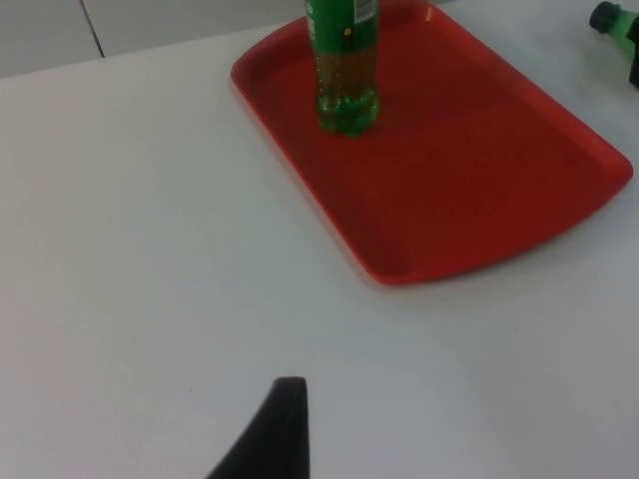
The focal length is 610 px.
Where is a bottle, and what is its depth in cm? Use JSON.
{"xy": [342, 25], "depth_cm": 49.2}
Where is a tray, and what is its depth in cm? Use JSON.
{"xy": [473, 169], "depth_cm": 55.4}
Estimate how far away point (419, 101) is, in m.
0.620
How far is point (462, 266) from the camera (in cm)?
46.9
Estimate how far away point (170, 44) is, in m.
0.709
